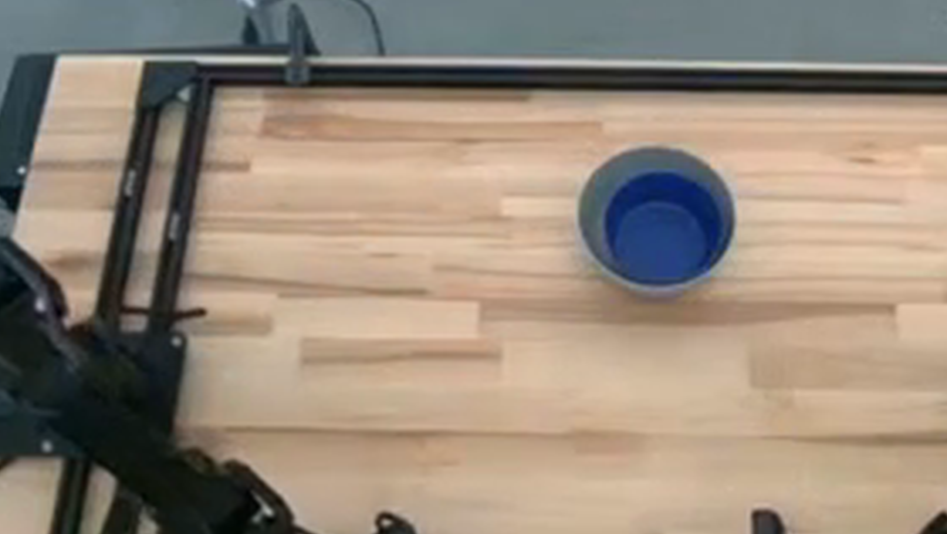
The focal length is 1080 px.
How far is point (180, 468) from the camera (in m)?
0.769
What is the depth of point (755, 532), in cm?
86.8
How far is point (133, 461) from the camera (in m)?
0.738
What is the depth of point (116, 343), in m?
0.929
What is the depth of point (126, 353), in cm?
93.6
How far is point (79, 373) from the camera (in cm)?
68.2
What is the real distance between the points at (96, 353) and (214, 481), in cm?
18.4
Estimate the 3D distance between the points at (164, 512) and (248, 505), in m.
0.065
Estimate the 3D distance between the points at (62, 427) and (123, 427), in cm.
4.2
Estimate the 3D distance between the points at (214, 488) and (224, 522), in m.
0.032
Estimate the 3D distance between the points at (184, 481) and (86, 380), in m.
0.127
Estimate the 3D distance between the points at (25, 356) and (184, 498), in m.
0.156
